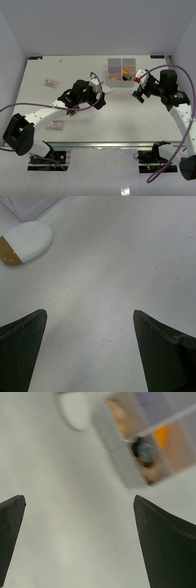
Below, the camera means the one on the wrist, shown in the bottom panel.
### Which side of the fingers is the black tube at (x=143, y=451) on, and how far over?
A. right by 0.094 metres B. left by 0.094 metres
A

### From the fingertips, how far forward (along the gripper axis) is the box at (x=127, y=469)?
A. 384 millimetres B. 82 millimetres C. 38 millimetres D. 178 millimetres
D

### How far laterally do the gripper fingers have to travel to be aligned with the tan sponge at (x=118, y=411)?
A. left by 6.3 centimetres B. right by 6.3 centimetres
B

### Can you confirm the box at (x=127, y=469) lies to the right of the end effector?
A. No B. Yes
B

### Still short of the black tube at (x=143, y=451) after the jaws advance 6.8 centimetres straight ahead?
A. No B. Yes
B

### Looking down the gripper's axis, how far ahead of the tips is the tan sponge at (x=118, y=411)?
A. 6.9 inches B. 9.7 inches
B

